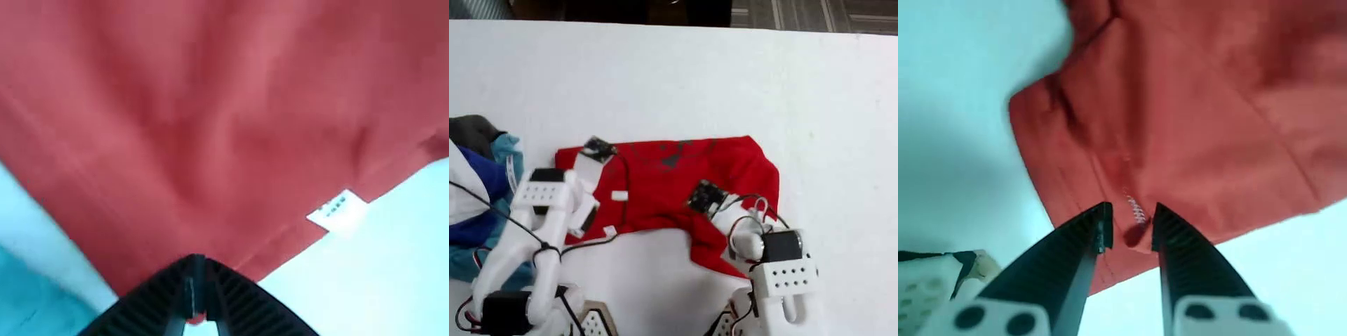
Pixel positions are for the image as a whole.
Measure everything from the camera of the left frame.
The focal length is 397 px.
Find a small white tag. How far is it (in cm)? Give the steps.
Location: (338, 211)
Edges: (326, 229), (351, 192)
Size in the image = sqrt((351 - 326)**2 + (229 - 192)**2) = 45 px
True size ~ 1.5 cm
Distance from the camera = focal length * true size / size in the image = 397 * 1.5 / 45 = 13.2 cm
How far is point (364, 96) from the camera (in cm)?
12.0
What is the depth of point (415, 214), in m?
0.136
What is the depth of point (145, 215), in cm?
13.3
